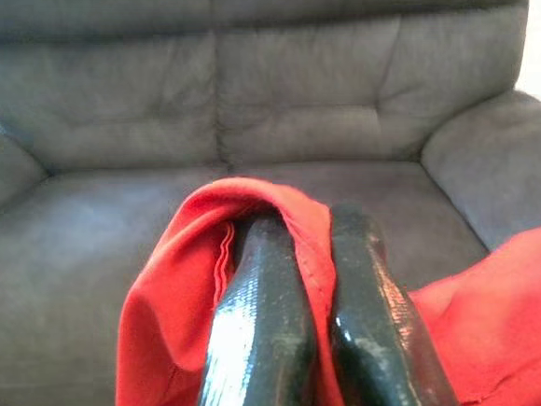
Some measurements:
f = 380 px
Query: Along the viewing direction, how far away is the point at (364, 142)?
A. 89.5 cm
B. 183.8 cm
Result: A. 89.5 cm
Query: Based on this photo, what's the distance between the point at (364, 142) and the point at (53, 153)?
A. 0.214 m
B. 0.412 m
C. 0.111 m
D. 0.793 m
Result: D. 0.793 m
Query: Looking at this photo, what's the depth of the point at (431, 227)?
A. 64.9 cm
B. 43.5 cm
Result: A. 64.9 cm
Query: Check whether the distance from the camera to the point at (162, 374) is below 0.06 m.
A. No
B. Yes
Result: A. No
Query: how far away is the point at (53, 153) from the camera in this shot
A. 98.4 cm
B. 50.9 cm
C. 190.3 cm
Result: A. 98.4 cm
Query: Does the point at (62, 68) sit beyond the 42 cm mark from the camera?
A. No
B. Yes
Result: B. Yes
